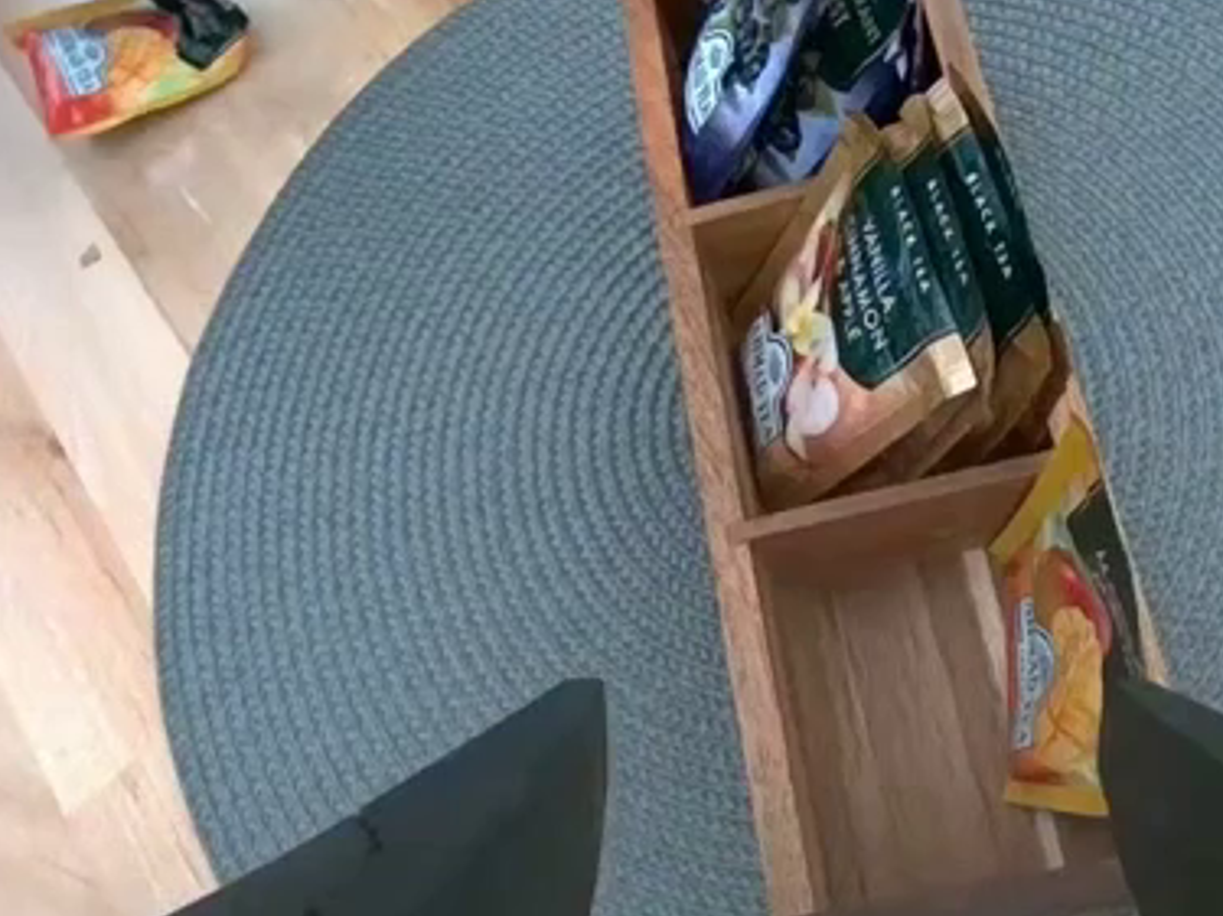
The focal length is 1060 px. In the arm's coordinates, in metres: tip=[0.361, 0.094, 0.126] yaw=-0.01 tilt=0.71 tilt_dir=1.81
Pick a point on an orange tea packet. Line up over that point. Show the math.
Orange tea packet: pixel (1058, 552)
Spot straight below the gripper: (937, 818)
Offset right in the picture: about 0.028 m
Offset up in the picture: about 0.045 m
Picture right, in the arm's axes = (cos(yaw), sin(yaw)) = (cos(-0.01), sin(-0.01)) = (1.000, -0.010)
Picture up, in the arm's axes = (-sin(yaw), cos(yaw)) = (0.010, 1.000)
Move = offset right * picture right + offset up * picture up = 0.028 * (1.000, -0.010) + 0.045 * (0.010, 1.000) = (0.028, 0.045) m
New position = tip + move = (0.361, 0.094) + (0.028, 0.045) = (0.389, 0.139) m
Length of the move = sqrt(0.028^2 + 0.045^2) = 0.053 m
Lined up before the move (within 0.02 m)? 0.053 >= 0.02, so no
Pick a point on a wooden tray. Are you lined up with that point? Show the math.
Wooden tray: pixel (908, 862)
Spot straight below the gripper: (937, 818)
Offset right in the picture: about -0.006 m
Offset up in the picture: about -0.009 m
Picture right, in the arm's axes = (cos(yaw), sin(yaw)) = (cos(-0.01), sin(-0.01)) = (1.000, -0.010)
Picture up, in the arm's axes = (-sin(yaw), cos(yaw)) = (0.010, 1.000)
Move = offset right * picture right + offset up * picture up = -0.006 * (1.000, -0.010) + (-0.009) * (0.010, 1.000) = (-0.006, -0.009) m
New position = tip + move = (0.361, 0.094) + (-0.006, -0.009) = (0.355, 0.085) m
Length of the move = sqrt((-0.006)^2 + (-0.009)^2) = 0.011 m
Lined up (within 0.02 m)? 0.011 < 0.02, so yes
